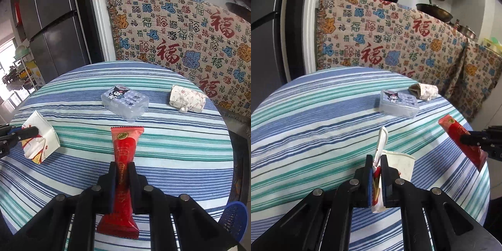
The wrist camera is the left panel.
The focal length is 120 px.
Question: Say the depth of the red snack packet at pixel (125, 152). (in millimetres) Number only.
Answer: 132

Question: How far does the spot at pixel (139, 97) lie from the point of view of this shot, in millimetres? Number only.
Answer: 230

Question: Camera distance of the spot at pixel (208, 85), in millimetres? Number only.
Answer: 481

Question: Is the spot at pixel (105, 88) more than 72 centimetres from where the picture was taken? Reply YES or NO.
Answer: NO

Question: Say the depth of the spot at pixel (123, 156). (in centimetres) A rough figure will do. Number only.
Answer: 13

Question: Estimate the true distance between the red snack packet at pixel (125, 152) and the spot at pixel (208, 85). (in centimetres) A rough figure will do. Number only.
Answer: 61

